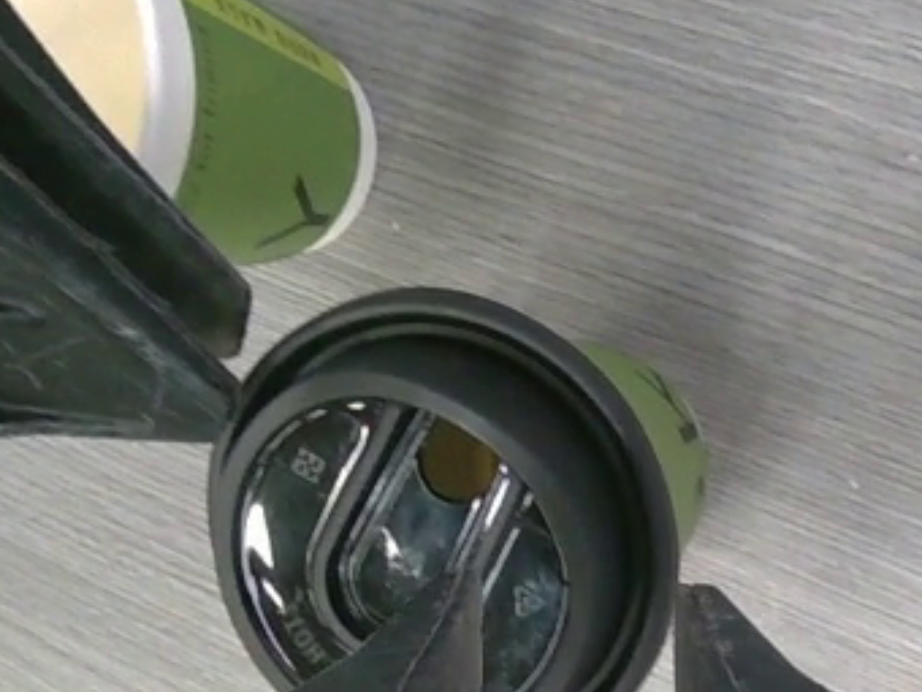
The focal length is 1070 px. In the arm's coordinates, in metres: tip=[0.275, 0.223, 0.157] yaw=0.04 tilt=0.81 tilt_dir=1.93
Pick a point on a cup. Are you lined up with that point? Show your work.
Cup: pixel (242, 118)
Going straight down, the gripper lands at: (619, 581)
Offset right in the picture ~ -0.098 m
Offset up in the picture ~ 0.087 m
Picture right, in the arm's axes = (cos(yaw), sin(yaw)) = (cos(0.04), sin(0.04)) = (0.999, 0.040)
Picture up, in the arm's axes = (-sin(yaw), cos(yaw)) = (-0.040, 0.999)
Move = offset right * picture right + offset up * picture up = -0.098 * (0.999, 0.040) + 0.087 * (-0.040, 0.999) = (-0.101, 0.083) m
Goal = tip + move = (0.275, 0.223) + (-0.101, 0.083) = (0.174, 0.306) m
Length of the move = sqrt((-0.101)**2 + 0.083**2) = 0.131 m
Lined up (within 0.02 m)? 0.131 >= 0.02, so no
